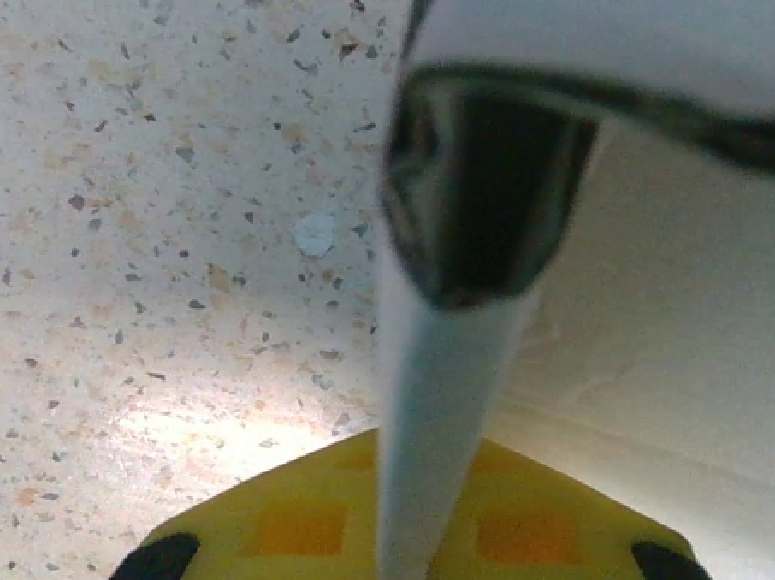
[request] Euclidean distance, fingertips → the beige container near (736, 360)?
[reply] I estimate 64 millimeters.
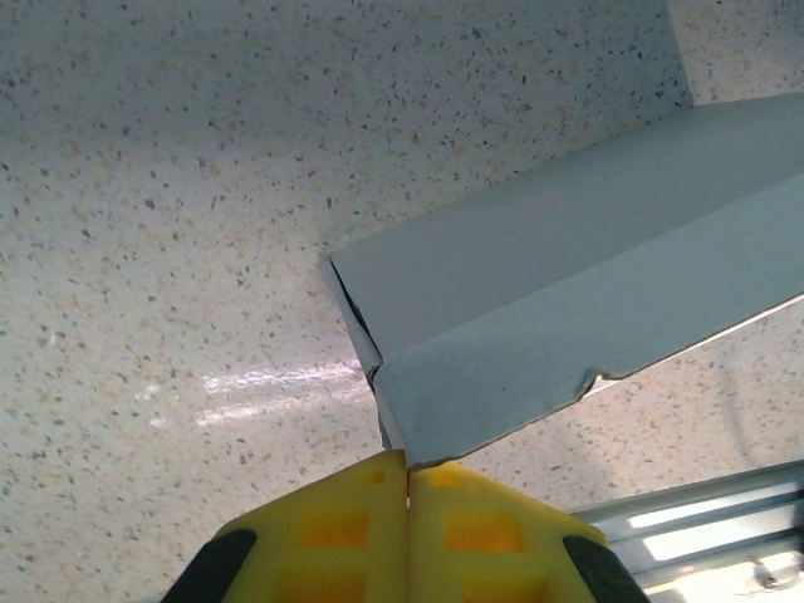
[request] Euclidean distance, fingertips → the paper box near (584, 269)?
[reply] I estimate 56 millimeters.
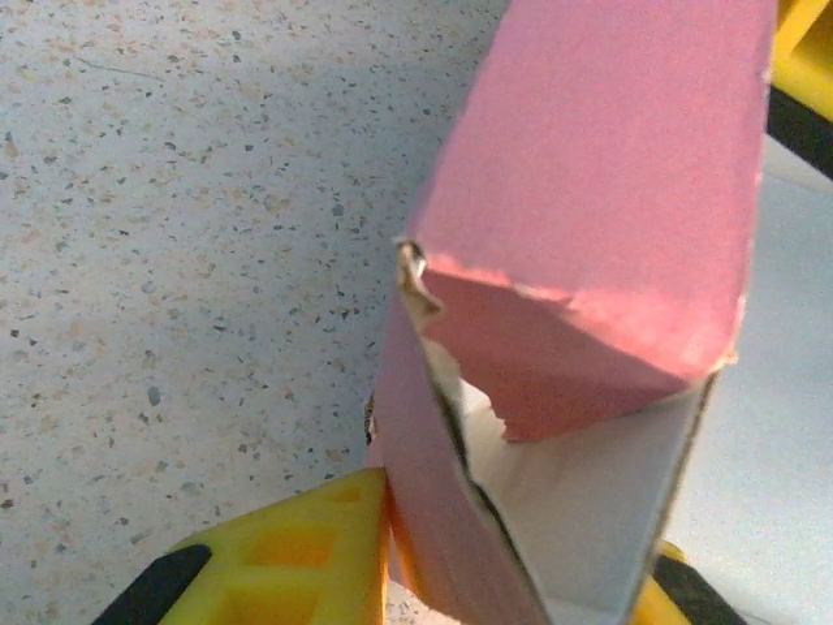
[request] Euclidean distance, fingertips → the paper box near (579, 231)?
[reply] I estimate 62 millimeters.
